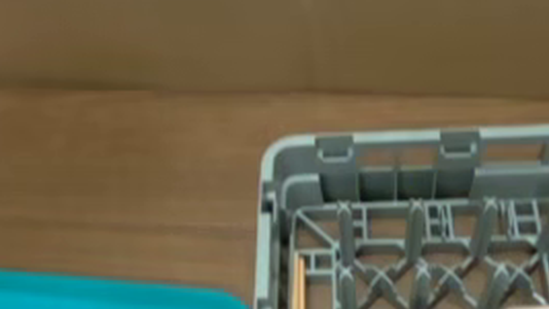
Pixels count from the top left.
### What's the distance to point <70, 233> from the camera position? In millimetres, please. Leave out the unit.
623

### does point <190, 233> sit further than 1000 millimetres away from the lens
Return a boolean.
False

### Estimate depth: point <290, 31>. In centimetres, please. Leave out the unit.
63.1

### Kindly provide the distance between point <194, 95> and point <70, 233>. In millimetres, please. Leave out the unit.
193

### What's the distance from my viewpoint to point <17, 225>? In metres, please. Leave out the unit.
0.636

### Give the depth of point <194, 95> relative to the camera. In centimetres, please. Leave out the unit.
71.1

